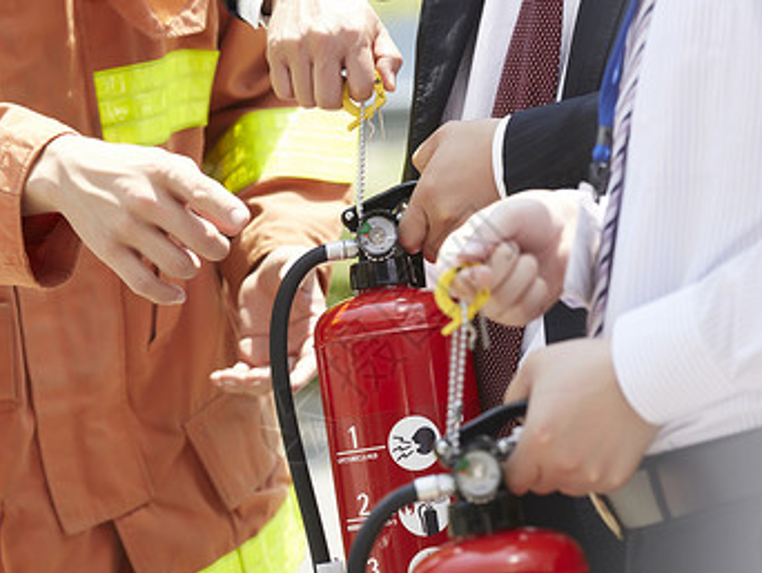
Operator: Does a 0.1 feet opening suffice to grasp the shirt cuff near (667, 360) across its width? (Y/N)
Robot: N
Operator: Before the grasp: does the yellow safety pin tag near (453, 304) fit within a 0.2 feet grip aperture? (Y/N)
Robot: Y
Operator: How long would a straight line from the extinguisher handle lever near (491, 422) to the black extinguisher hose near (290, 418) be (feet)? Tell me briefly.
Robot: Roughly 1.3 feet.
